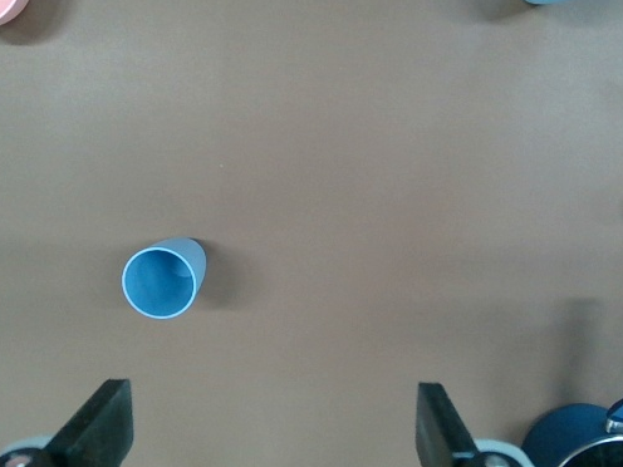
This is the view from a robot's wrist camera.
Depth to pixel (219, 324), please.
63.7 cm.
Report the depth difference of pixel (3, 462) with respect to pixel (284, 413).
-55.9 cm.
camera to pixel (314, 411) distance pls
66.4 cm.
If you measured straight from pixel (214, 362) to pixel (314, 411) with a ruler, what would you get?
15.1 cm.
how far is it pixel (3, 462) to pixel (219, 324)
53.8 cm.
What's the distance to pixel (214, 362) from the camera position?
64.8 cm.
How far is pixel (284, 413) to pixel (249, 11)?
51.5 cm.
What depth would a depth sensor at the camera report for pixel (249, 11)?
55.5 cm.
